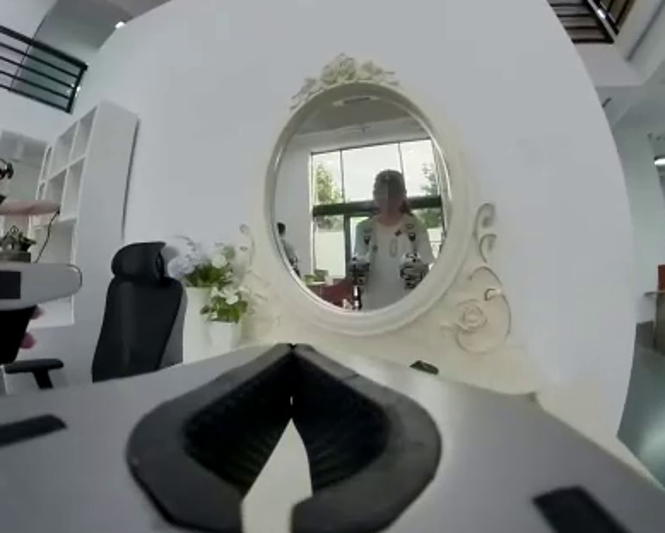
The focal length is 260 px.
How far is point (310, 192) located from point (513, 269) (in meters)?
0.508

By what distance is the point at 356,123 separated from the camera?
2.005 ft

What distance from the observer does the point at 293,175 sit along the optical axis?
0.670 m

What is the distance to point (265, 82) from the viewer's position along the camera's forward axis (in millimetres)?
681

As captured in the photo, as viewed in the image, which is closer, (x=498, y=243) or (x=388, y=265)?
(x=498, y=243)

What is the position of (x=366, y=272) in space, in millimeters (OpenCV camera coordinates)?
(80, 15, 612)

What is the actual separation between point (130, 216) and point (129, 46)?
1.733 m

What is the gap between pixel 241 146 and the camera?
27.98 inches

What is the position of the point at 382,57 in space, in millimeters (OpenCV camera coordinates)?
(150, -551, 554)

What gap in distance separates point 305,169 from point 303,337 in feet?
1.433

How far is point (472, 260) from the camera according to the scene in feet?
1.676

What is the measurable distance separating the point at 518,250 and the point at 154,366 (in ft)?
3.513

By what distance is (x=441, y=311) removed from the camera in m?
0.533

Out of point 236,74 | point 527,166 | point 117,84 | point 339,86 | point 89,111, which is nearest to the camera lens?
point 527,166

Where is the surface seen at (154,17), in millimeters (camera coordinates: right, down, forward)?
(-1329, -1873, 1123)

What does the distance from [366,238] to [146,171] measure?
42.90 inches

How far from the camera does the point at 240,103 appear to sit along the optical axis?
0.720 m

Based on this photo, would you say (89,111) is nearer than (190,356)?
No

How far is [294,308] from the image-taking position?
24.54 inches

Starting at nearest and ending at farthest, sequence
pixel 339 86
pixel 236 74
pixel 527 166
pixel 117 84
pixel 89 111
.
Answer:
pixel 527 166 < pixel 339 86 < pixel 236 74 < pixel 89 111 < pixel 117 84

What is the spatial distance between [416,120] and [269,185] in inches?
16.41

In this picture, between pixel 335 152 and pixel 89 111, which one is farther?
pixel 89 111

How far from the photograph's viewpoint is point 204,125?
2.586ft
